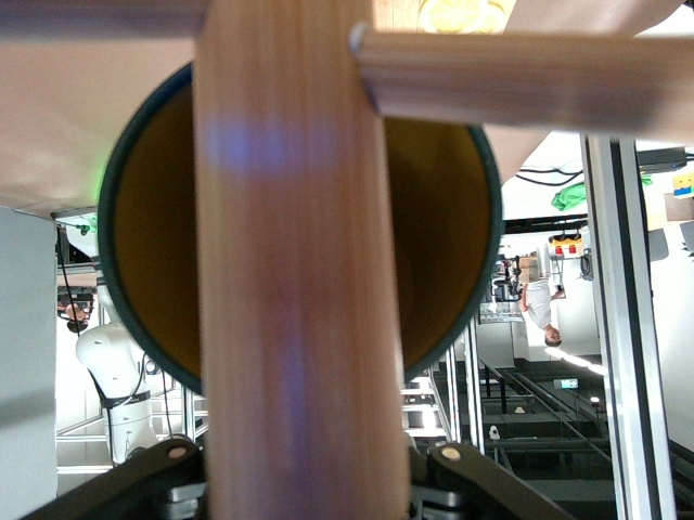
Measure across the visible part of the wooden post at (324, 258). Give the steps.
True size ≈ 3.3 cm
Edges: (199, 264), (393, 256)
Size in pixels = sqrt((393 - 199)^2 + (264 - 256)^2) = 194 px
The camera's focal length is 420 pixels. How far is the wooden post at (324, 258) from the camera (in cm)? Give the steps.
Depth = focal length * true size / size in pixels = 420 * 3.3 / 194 = 7.1 cm
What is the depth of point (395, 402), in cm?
7.5
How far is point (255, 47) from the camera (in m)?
0.067
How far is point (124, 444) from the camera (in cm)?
101.5
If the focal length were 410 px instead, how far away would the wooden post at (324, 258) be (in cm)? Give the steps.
Depth = focal length * true size / size in pixels = 410 * 3.3 / 194 = 7.0 cm
